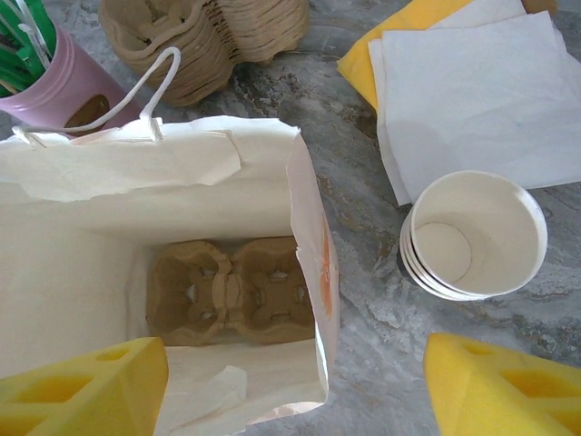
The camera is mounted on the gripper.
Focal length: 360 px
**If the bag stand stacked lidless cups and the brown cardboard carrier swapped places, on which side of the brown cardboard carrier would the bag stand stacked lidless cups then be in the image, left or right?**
Left

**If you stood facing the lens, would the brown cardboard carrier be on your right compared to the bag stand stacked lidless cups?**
Yes

